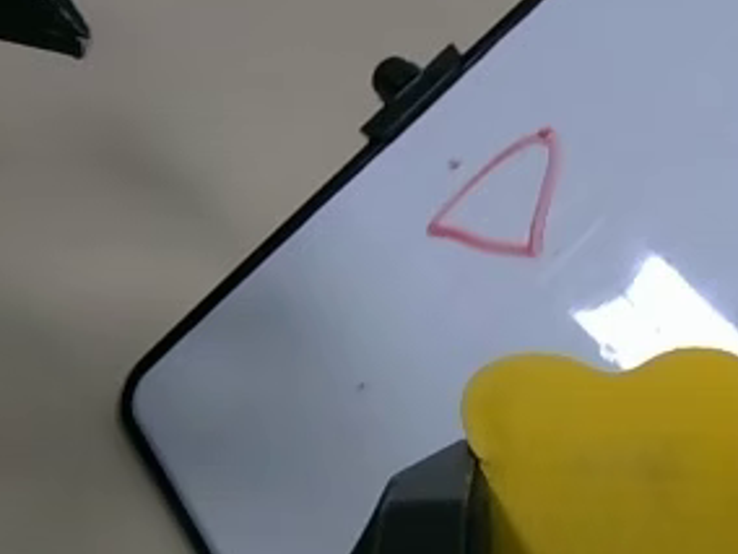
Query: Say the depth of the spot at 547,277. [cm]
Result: Somewhere near 21.9 cm.
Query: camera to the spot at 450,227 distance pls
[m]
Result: Close to 0.237 m.
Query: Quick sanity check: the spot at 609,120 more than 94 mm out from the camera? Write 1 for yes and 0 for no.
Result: 1
